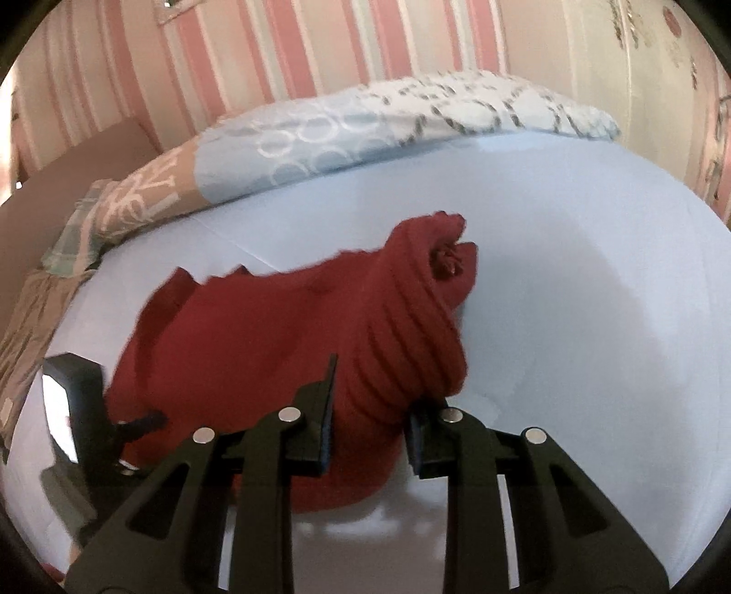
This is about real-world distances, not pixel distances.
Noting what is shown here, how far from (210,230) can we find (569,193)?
0.704 meters

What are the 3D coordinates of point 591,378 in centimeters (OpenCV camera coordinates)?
(19.0, 7.3, 17.2)

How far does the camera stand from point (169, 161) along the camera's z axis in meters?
0.615

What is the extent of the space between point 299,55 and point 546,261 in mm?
1541

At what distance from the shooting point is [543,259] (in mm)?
281

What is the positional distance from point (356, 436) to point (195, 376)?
214 mm

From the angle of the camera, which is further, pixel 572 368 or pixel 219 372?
pixel 219 372

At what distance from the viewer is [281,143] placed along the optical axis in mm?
566

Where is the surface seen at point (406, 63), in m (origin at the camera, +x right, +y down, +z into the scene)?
(0.219, -1.209, 1.122)

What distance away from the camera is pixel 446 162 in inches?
20.30

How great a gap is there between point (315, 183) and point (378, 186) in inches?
6.25

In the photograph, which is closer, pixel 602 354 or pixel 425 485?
pixel 425 485

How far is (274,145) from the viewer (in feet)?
1.860

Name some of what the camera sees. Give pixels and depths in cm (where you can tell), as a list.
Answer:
- striped wall [274, 46]
- sheet [571, 320]: 21.7 cm

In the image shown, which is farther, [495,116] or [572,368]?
[495,116]

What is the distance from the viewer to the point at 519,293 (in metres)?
0.256

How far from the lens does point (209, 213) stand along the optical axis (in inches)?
24.12

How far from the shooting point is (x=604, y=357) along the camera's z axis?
180 mm
